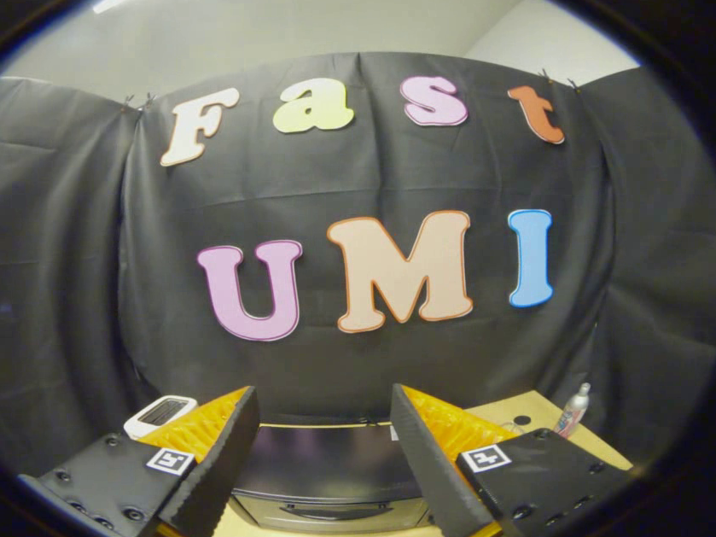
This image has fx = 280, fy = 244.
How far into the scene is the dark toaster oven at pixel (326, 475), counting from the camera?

It's 41.5 cm away.

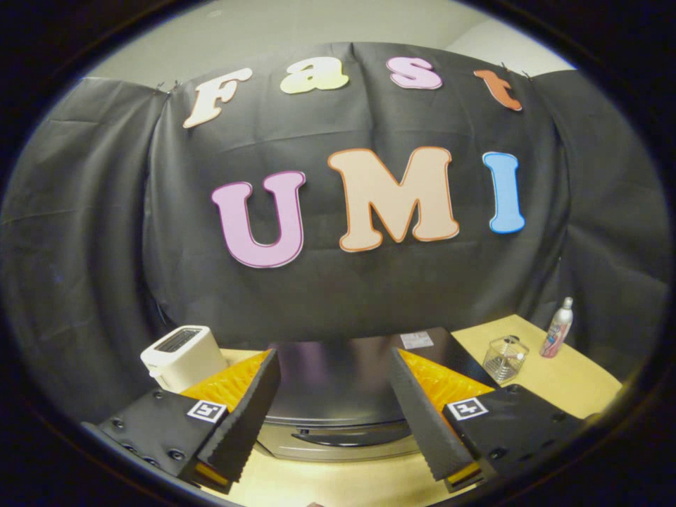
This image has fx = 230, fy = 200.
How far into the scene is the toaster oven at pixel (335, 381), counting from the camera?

It's 26.4 cm away.

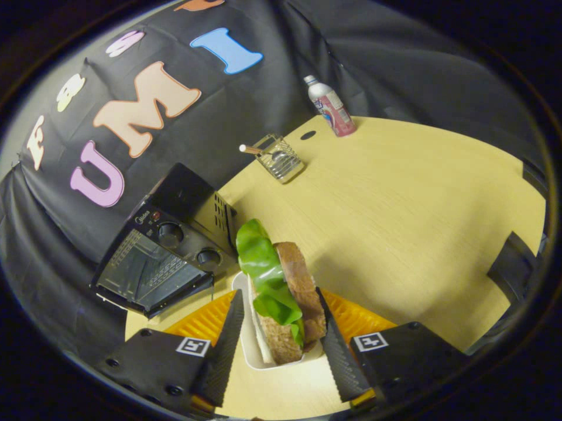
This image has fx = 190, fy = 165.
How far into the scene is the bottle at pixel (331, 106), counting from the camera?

It's 35.9 cm away.

